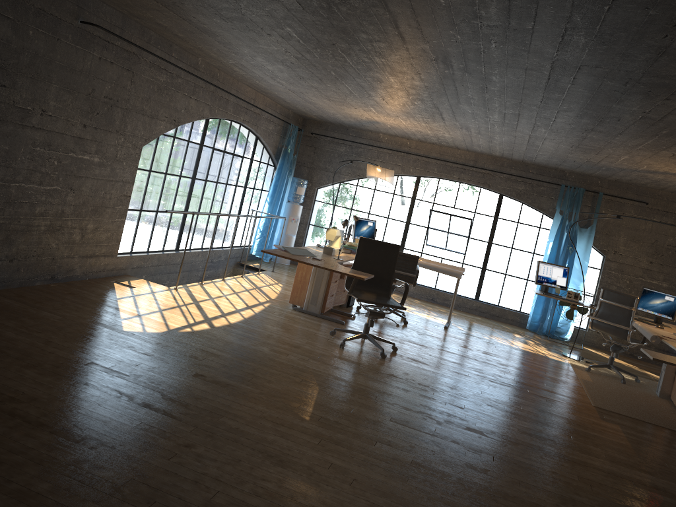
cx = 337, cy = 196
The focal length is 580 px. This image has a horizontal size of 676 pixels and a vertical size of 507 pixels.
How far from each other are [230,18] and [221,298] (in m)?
3.02

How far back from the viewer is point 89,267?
5667mm

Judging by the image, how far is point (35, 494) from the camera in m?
2.21

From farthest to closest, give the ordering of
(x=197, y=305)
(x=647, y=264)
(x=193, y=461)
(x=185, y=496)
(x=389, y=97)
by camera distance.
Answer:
(x=647, y=264), (x=389, y=97), (x=197, y=305), (x=193, y=461), (x=185, y=496)

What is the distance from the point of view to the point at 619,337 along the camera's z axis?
6.76m

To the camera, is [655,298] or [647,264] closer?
[655,298]

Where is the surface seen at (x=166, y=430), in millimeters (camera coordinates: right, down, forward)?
(-878, 1190, 2975)

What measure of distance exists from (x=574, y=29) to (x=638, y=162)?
428cm

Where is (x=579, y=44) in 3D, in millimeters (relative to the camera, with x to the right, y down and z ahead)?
(1371, -865, 3310)

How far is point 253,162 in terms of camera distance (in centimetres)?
2456

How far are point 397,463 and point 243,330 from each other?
2.29 meters

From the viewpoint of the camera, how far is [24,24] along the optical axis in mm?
4342

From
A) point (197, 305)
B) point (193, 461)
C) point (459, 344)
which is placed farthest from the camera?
point (459, 344)

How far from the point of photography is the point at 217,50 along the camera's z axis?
19.6ft

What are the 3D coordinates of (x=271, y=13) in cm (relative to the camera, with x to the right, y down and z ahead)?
(-47, -131, 415)

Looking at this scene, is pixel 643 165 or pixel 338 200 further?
pixel 338 200

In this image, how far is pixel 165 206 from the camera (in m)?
32.8

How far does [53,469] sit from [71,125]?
10.9ft

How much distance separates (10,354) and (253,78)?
4.56 metres

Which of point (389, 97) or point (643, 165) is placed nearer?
point (389, 97)

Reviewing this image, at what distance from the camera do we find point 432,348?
20.3ft

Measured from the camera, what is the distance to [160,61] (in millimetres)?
5987

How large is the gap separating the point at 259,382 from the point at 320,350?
4.01 ft
